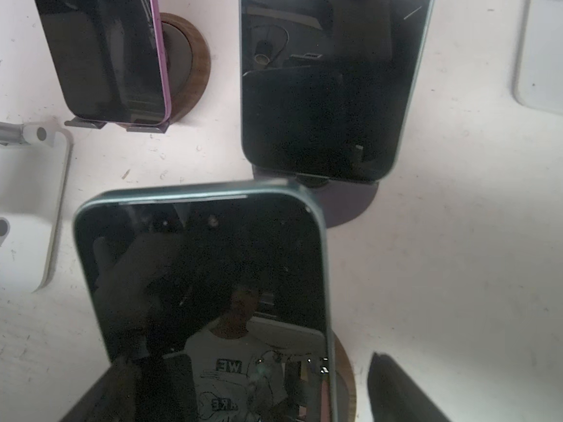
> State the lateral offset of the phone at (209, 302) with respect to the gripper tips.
1.3 centimeters left
